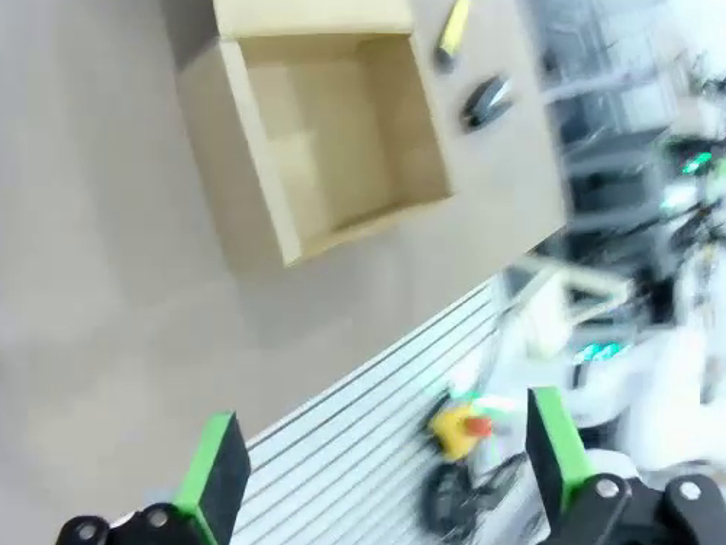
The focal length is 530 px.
Input: From the viewpoint of this shot, is the box at (x=325, y=125) under 8.9 in away? Answer in JSON.
Output: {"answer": false}
Input: Compute the depth of the spot at (x=155, y=313) in camera coordinates. Measure in inches. Answer in JSON.
Output: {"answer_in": 16.0}
Input: What is the direct line distance between the spot at (x=241, y=273) and the box at (x=325, y=125) in inches? Answer in JSON.
Output: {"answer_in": 7.4}
Input: depth of the spot at (x=422, y=364)
Measure in inches. Answer in JSON.
Output: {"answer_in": 33.3}
Input: What's the depth of the spot at (x=209, y=221) in this frame in inches? Answer in JSON.
Output: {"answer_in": 17.5}
